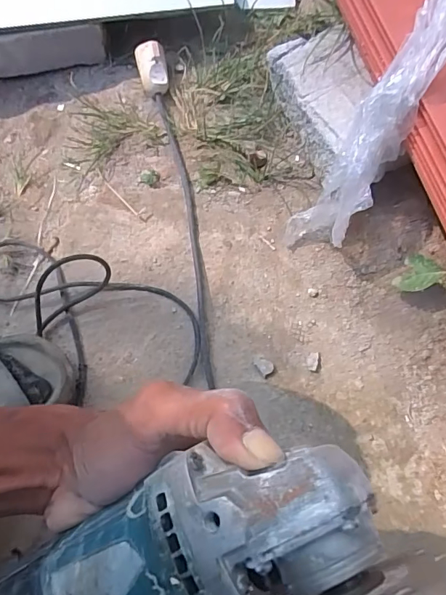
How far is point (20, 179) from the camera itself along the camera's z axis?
0.69m

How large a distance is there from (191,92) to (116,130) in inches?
5.02

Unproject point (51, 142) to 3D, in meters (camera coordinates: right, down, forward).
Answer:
(-0.259, -0.235, 0.698)

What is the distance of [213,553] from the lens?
0.549 ft

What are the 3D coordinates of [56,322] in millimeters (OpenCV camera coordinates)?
(-216, 32, 593)

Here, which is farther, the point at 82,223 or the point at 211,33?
the point at 211,33

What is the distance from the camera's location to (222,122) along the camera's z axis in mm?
684

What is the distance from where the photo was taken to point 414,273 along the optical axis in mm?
588

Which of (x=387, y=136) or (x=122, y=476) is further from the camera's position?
(x=387, y=136)

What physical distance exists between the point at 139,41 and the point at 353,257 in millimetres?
454

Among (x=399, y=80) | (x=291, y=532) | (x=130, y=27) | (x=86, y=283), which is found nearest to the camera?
(x=291, y=532)

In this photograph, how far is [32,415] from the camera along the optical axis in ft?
0.80

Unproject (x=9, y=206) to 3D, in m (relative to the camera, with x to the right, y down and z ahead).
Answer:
(-0.310, -0.132, 0.670)

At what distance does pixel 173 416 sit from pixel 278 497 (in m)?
0.06

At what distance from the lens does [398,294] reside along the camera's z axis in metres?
0.62

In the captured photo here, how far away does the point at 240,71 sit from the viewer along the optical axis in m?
0.69

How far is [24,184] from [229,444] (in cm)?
62.5

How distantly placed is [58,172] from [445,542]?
714mm

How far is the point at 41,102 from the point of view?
71.5 cm

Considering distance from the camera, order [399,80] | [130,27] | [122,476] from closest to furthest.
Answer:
[122,476] < [399,80] < [130,27]

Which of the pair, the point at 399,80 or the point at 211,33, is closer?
the point at 399,80

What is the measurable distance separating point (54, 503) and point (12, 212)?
0.53 meters

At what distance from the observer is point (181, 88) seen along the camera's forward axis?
717 millimetres
